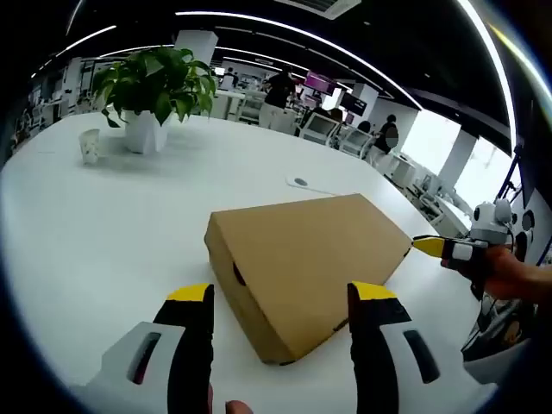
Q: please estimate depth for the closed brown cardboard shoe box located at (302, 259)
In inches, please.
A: 7 inches.
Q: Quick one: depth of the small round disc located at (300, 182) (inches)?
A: 20 inches.
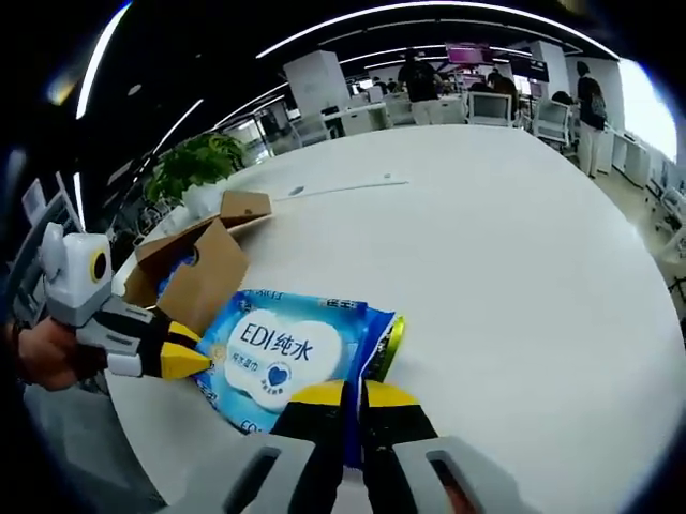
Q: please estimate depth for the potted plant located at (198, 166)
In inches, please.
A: 22 inches.
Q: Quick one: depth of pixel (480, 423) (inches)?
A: 4 inches.
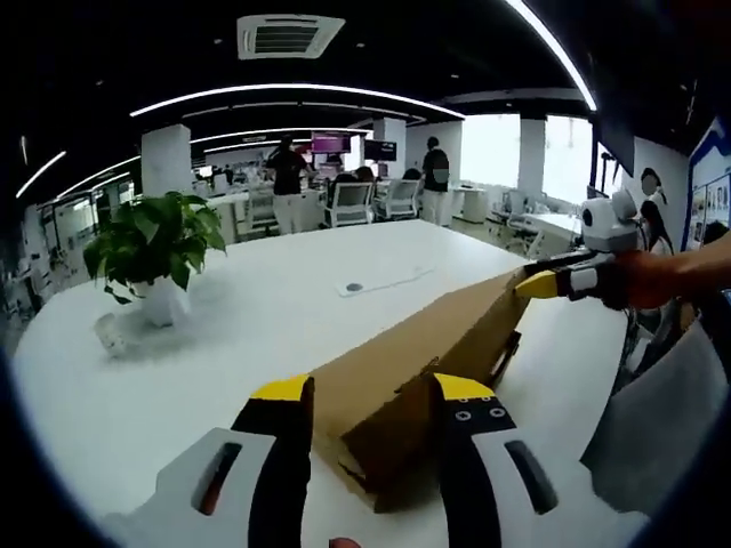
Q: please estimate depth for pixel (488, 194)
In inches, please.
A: 182 inches.
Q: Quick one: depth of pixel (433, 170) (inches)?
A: 134 inches.
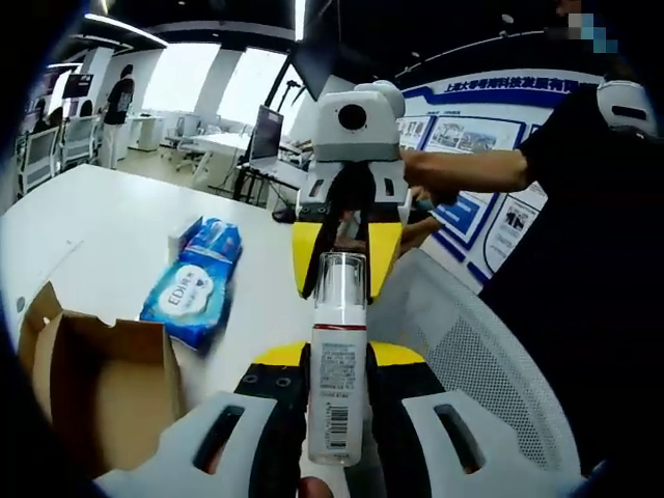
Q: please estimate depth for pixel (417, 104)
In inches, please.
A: 98 inches.
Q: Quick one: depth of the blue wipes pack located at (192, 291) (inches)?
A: 11 inches.
